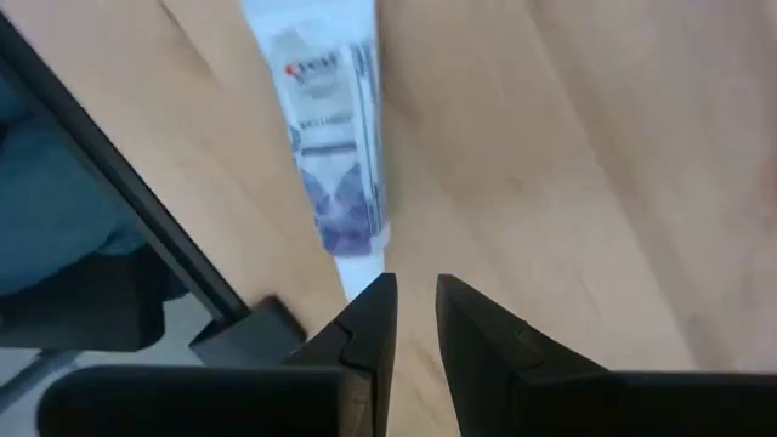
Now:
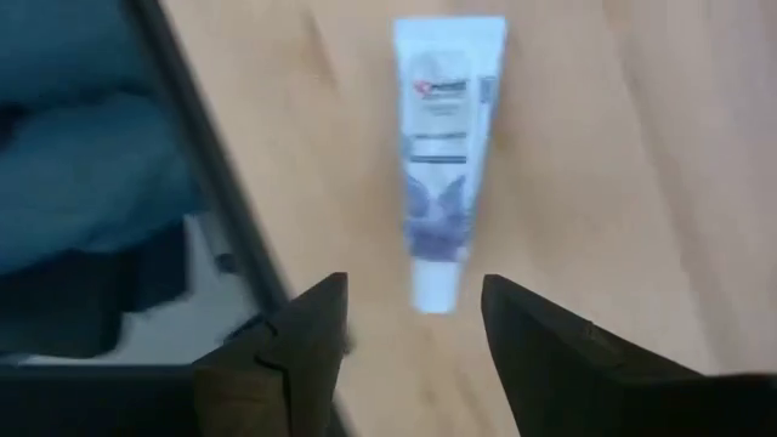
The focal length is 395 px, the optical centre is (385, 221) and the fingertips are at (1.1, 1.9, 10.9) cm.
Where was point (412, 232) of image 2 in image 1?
[321, 229]
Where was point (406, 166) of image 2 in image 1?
[299, 160]
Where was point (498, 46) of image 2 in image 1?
[367, 2]
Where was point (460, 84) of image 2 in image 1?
[331, 58]
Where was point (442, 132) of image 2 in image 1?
[326, 117]
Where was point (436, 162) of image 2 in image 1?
[326, 152]
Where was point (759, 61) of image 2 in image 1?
out of view
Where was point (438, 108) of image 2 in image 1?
[315, 91]
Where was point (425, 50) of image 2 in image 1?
[283, 27]
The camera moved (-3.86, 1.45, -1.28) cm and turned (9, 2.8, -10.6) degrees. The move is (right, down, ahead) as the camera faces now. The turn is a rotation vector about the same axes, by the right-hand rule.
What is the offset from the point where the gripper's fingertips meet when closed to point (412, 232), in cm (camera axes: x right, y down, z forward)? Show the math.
Same point in image 1: (321, 229)
Lens distortion: small
Without the rotation = (321, 229) rotated by (-9, -2.8, 10.6) degrees = (294, 278)
Disparity in x = 294 - 412 = -118 px
Pixels from centre = 294 - 385 = -91 px
Depth = (focal length * move right - pixels from centre * move ahead) / disparity = (395 * (-3.86) - (-91) * (-1.28)) / (-118) = (-1524.7 - 116.48) / (-118) = -1641.18 / (-118) = 13.9 cm
Right of the camera = (x - centre x) * depth / focal length = (412 - 385) * 13.9 / 395 = 1.0 cm
Down from the camera = (y - centre y) * depth / focal length = (232 - 221) * 13.9 / 395 = 0.4 cm
From the fingertips = (right, down, depth) - fingertips = (1.0, 0.4, 13.9) - (1.1, 1.9, 10.9) = (-0.1, -1.5, 3.0) cm
Between the fingers? no
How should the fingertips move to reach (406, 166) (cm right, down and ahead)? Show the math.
Same point in image 1: (299, 160)
Lens distortion: small
Without the rotation = (299, 160) rotated by (-9, -2.8, 10.6) degrees = (287, 205)
Disparity in x = 287 - 406 = -119 px
Pixels from centre = 287 - 385 = -98 px
Depth = (focal length * move right - pixels from centre * move ahead) / disparity = (395 * (-3.86) - (-98) * (-1.28)) / (-119) = (-1524.7 - 125.44) / (-119) = -1650.14 / (-119) = 13.9 cm
Right of the camera = (x - centre x) * depth / focal length = (406 - 385) * 13.9 / 395 = 0.7 cm
Down from the camera = (y - centre y) * depth / focal length = (166 - 221) * 13.9 / 395 = -1.9 cm
From the fingertips = (right, down, depth) - fingertips = (0.7, -1.9, 13.9) - (1.1, 1.9, 10.9) = (-0.4, -3.8, 3.0) cm
Between the fingers? no
